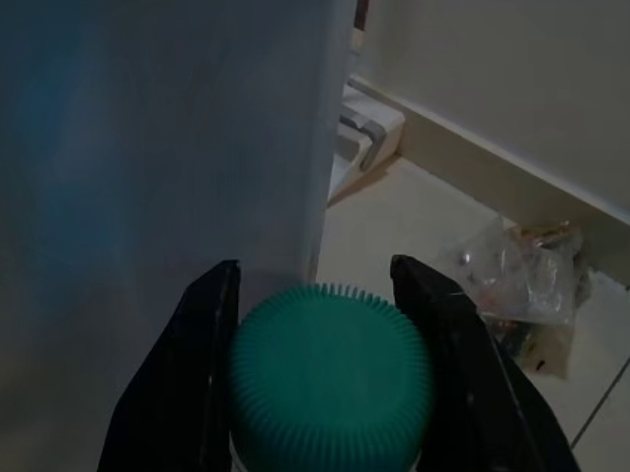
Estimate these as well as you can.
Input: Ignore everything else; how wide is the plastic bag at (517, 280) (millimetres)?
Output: 103
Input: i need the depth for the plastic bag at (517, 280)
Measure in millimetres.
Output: 664
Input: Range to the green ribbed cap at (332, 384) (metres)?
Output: 0.076
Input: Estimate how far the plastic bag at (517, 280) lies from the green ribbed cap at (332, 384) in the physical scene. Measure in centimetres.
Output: 65.0
